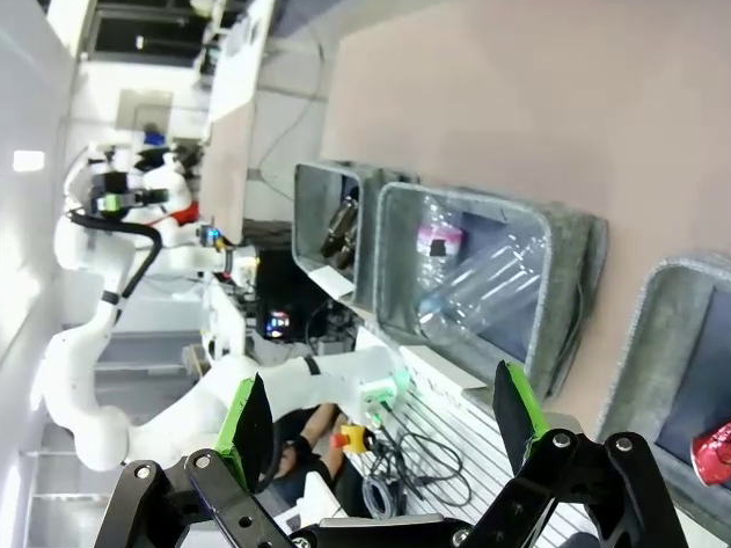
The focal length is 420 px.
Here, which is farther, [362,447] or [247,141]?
[247,141]

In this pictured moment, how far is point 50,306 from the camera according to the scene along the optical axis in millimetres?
3816

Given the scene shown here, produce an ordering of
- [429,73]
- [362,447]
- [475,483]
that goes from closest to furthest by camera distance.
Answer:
[429,73], [475,483], [362,447]

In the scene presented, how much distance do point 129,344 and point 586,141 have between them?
5017 millimetres

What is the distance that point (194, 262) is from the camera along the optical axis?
1808 mm

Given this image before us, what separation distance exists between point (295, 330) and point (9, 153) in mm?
2856

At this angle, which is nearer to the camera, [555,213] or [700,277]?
[700,277]

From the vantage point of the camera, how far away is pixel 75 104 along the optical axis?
4194 millimetres

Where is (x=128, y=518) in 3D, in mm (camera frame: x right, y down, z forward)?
(-56, 57, 76)

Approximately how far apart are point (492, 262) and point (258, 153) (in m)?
2.347

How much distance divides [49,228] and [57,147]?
95.7 cm

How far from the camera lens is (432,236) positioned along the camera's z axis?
58.4cm

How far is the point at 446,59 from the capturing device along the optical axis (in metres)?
0.606

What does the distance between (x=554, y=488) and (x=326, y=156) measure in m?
0.972

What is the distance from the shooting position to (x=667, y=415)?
0.316m

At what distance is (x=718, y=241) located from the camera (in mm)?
284

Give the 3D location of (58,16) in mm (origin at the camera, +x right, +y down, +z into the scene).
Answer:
(-3532, -2988, 3268)

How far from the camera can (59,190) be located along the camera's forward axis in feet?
13.434

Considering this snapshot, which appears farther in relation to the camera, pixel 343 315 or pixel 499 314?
pixel 343 315

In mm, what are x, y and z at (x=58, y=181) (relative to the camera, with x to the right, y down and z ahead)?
(-3697, -1136, 4075)

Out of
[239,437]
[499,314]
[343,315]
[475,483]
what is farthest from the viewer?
[343,315]

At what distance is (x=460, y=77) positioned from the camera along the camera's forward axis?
58.2 centimetres

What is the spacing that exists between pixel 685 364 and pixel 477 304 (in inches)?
11.48
